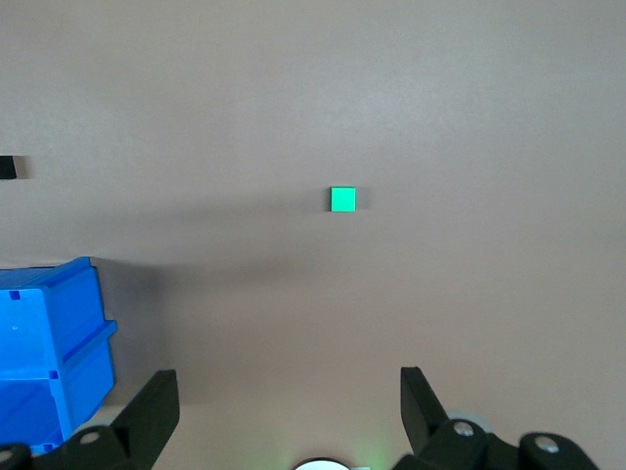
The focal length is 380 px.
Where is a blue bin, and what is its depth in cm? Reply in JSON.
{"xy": [57, 379], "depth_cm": 51.4}
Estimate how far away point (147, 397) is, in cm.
12.5
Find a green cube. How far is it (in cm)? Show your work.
Position in the image: (342, 195)
Opposite edges: (331, 199), (355, 199)
Apparent size = 355 − 331 = 24 px
Physical size ≈ 3.6 cm
Depth = focal length × physical size / apparent size = 380 × 3.6 / 24 = 57.0 cm
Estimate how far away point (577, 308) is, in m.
0.629
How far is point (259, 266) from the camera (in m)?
0.627
